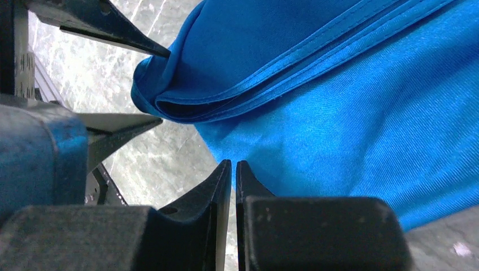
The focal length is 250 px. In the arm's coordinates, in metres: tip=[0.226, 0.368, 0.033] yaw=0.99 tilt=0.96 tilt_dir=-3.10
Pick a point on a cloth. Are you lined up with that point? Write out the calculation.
Cloth: at (323, 87)
Where the gripper would land, going straight down: (255, 158)
Offset right in the picture ≈ 0.046 m
Offset up in the picture ≈ 0.045 m
Picture right, in the arm's axes = (cos(yaw), sin(yaw)) = (cos(0.99), sin(0.99)) = (0.549, 0.836)
Picture up, in the arm's axes = (-sin(yaw), cos(yaw)) = (-0.836, 0.549)
Move = offset right × picture right + offset up × picture up = 0.046 × (0.549, 0.836) + 0.045 × (-0.836, 0.549) = (-0.012, 0.063) m
New position = tip + move = (0.226, 0.368) + (-0.012, 0.063) = (0.214, 0.431) m
Distance to move = √((-0.012)² + 0.063²) = 0.064 m
Lined up (within 0.02 m)? 0.064 ≥ 0.02, so no
